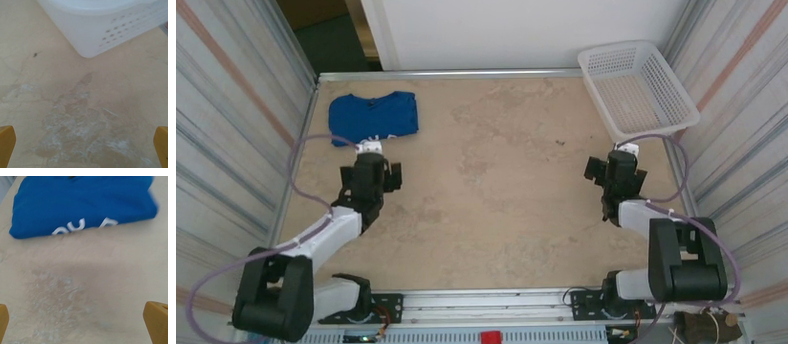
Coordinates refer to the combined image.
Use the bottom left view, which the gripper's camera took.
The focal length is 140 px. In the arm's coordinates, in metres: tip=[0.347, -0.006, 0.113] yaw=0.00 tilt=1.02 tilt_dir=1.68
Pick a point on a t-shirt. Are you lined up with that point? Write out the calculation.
T-shirt: at (82, 205)
Spot straight below the gripper: (87, 325)
Error right in the image: about 0.003 m
Error up in the image: about 0.184 m
Image right, in the arm's axes = (cos(yaw), sin(yaw)) = (cos(0.00), sin(0.00)) = (1.000, 0.000)
Image up, in the arm's axes = (-sin(yaw), cos(yaw)) = (0.000, 1.000)
Move = error right * image right + error up * image up = 0.003 * (1.000, 0.000) + 0.184 * (0.000, 1.000) = (0.003, 0.184) m
New position = tip + move = (0.347, -0.006) + (0.003, 0.184) = (0.350, 0.178) m
Length of the move = sqrt(0.003^2 + 0.184^2) = 0.184 m
Lined up (within 0.02 m)? 0.184 >= 0.02, so no
